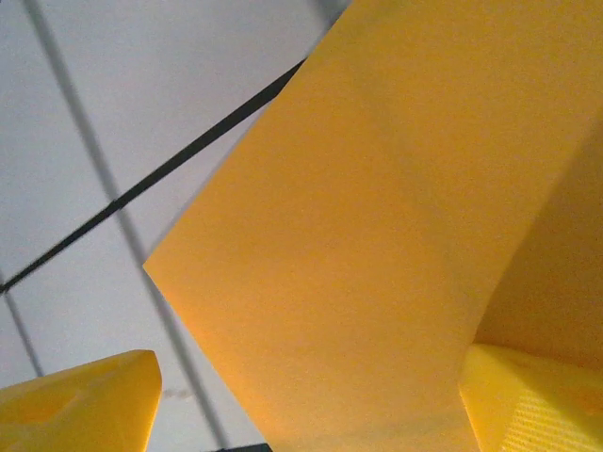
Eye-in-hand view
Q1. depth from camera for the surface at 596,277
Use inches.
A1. Roughly 3 inches

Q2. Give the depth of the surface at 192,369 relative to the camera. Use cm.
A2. Roughly 14 centimeters

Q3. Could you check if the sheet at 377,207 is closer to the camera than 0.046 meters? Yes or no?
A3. No

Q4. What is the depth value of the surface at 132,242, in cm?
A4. Roughly 14 centimeters

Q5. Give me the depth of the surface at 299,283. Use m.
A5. Roughly 0.11 meters

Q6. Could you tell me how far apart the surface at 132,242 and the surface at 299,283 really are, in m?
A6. Roughly 0.07 meters

